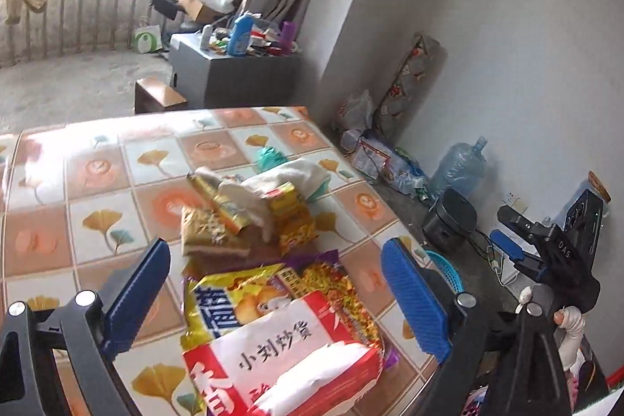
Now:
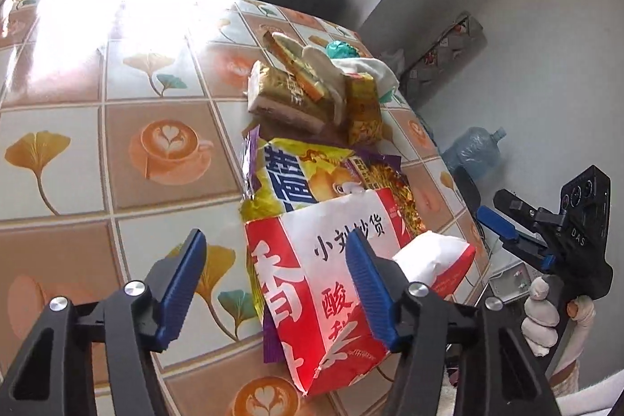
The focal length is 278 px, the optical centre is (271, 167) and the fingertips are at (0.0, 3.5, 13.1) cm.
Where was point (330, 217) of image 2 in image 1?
[252, 336]
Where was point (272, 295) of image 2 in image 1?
[210, 398]
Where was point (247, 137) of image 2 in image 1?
[183, 280]
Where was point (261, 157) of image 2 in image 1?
[192, 299]
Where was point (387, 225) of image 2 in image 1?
[315, 327]
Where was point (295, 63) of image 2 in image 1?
[215, 200]
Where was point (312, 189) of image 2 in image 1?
[238, 314]
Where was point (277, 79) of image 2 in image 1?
[199, 224]
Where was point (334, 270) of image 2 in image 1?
[259, 375]
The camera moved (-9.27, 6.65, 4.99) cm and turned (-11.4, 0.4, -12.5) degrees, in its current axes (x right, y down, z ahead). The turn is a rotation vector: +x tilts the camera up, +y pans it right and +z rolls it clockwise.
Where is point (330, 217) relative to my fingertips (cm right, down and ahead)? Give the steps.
Same point in image 1: (252, 336)
Lens distortion: too large to triangulate
Depth by eye ≈ 20.2 cm
Right of the camera = (x - centre x) · depth / focal length = (330 - 271) · 20.2 / 278 = 4.3 cm
Down from the camera = (y - centre y) · depth / focal length = (217 - 167) · 20.2 / 278 = 3.6 cm
From the fingertips = (right, down, depth) - fingertips = (4.3, 3.6, 20.2) - (0.0, 3.5, 13.1) = (4.3, 0.1, 7.1) cm
Would the fingertips close on that exact spot? no
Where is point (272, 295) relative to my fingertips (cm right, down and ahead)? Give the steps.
Same point in image 1: (210, 398)
Lens distortion: too large to triangulate
Depth by eye ≈ 15.6 cm
Right of the camera ≈ 0.0 cm
Down from the camera ≈ 7.8 cm
From the fingertips = (right, down, depth) - fingertips = (0.0, 7.8, 15.6) - (0.0, 3.5, 13.1) = (0.0, 4.3, 2.5) cm
Would the fingertips close on that exact spot? no
